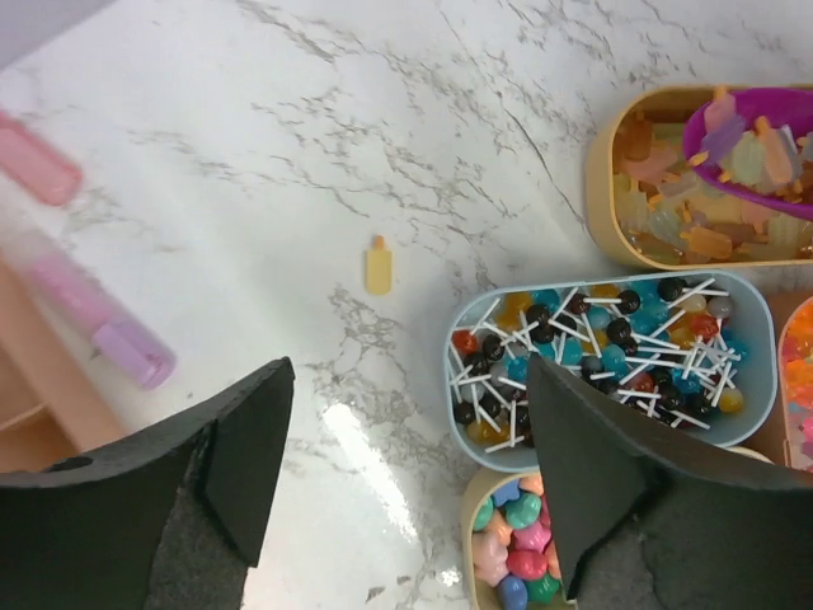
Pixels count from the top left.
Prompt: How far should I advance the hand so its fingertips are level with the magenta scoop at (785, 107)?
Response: Still 0.144 meters.

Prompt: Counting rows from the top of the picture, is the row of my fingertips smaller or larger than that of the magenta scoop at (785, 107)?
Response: The row number is larger for the fingertips.

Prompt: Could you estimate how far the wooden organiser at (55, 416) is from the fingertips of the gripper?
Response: Close to 0.221 meters.

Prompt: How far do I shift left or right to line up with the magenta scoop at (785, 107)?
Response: Looks like 0.181 meters to the right.

